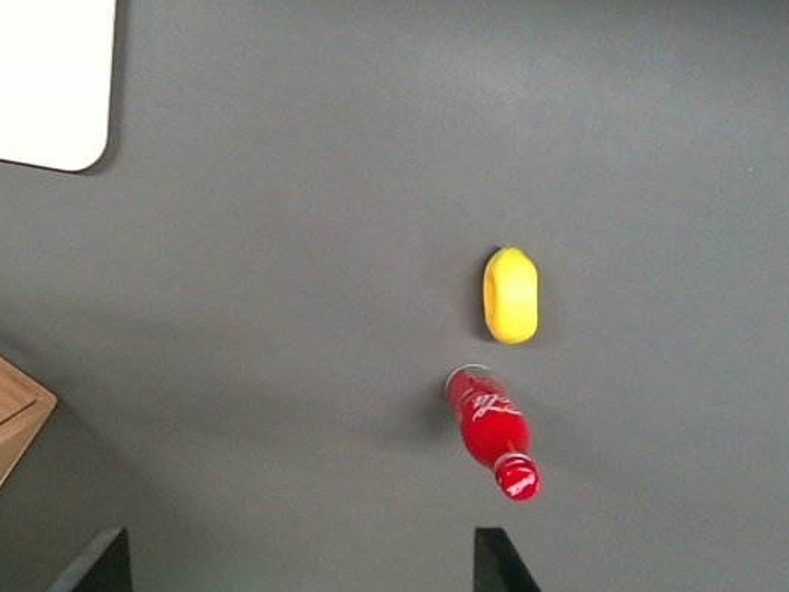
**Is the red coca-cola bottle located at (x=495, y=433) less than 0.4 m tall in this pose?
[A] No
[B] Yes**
B

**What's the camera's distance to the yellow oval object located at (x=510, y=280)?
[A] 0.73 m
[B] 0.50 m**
B

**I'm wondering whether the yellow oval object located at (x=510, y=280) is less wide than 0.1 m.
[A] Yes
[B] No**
A

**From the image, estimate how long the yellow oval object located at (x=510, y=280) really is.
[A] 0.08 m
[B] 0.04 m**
A

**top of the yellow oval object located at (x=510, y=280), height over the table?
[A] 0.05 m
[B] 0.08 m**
A

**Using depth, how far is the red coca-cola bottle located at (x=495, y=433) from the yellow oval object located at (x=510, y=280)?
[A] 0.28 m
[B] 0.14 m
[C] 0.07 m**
B

